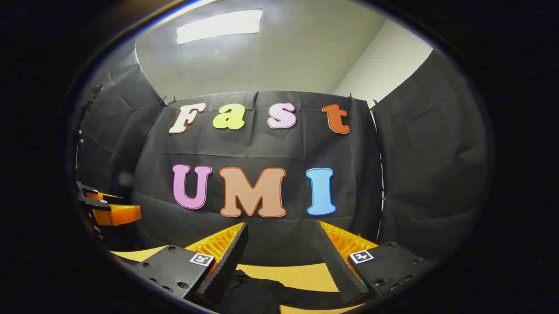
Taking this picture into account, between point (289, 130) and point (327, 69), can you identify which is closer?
point (289, 130)

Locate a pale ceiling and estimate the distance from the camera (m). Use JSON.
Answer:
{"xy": [270, 61], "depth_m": 1.442}

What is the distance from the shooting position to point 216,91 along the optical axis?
6.497ft

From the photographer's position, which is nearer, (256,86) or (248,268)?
(248,268)

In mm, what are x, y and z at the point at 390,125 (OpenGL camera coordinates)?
(886, 397, -817)

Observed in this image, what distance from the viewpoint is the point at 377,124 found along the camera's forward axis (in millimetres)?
946

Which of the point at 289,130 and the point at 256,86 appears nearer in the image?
the point at 289,130

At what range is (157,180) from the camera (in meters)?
0.742

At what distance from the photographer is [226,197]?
2.322 feet

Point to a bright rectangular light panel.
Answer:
(218,26)

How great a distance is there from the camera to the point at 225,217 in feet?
2.237

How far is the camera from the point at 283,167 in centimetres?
77.4

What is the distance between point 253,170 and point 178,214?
1.829 ft

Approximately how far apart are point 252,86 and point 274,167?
1988mm

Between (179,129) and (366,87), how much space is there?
199.7cm

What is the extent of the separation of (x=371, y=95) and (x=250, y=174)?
5.140 ft

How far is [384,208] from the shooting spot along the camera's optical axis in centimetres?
77.3

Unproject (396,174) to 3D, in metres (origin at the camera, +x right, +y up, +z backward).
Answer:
(0.821, -0.033, -0.739)

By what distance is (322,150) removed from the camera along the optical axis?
0.826 m
